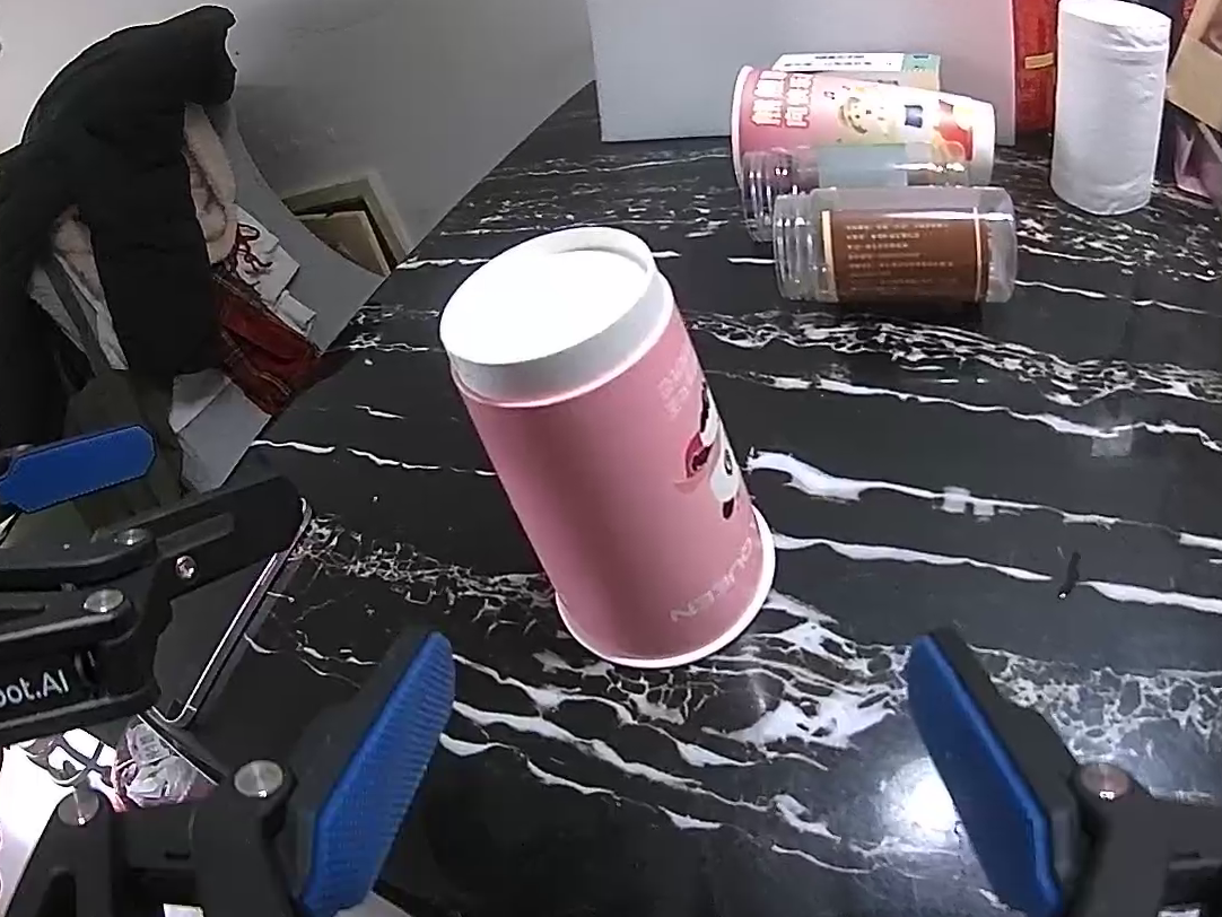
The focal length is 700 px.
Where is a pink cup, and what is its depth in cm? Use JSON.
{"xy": [567, 340], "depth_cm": 16.1}
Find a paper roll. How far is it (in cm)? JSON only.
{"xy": [1113, 44], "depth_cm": 29.0}
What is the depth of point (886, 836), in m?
0.189
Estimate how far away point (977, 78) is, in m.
0.419
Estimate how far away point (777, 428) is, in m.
0.315
